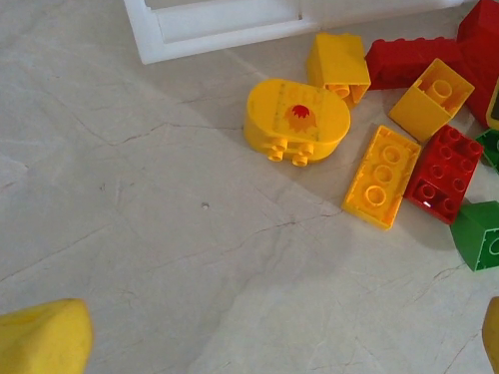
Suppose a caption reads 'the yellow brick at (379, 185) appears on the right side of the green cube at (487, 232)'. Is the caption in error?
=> Yes.
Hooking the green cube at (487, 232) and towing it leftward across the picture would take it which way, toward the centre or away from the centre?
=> Toward the centre.
